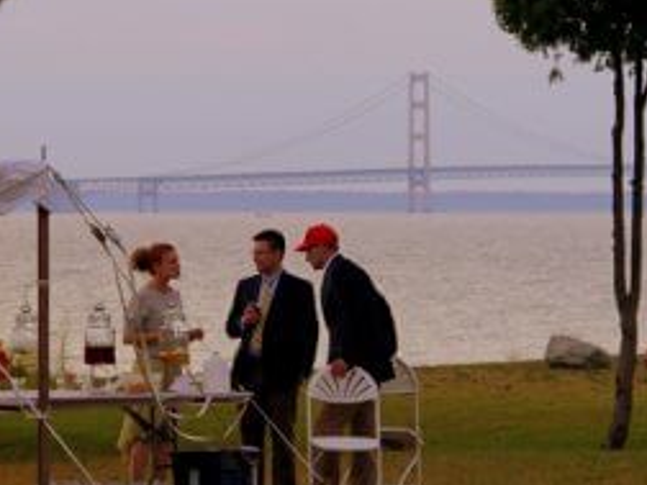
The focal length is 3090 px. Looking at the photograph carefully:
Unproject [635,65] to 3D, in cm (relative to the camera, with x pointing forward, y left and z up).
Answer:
(3136, -317, 180)

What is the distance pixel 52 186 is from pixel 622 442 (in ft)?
42.9

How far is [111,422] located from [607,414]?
19.4ft

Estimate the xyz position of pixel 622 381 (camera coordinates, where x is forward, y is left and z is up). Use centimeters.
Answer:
(3110, -300, -139)

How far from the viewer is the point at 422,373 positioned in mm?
45406

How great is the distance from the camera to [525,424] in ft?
114

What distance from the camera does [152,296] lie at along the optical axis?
20.9 meters

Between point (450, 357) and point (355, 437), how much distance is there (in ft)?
142

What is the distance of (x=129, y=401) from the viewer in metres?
20.0

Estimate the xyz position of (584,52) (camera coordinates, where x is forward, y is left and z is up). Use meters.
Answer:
(31.24, -2.64, 1.92)

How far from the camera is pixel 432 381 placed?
143 feet

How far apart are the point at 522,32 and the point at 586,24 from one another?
85 cm

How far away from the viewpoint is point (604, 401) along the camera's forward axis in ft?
128

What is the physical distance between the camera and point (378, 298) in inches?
785

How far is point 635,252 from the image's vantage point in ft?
103

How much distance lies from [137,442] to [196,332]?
116 centimetres

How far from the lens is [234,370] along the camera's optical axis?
826 inches
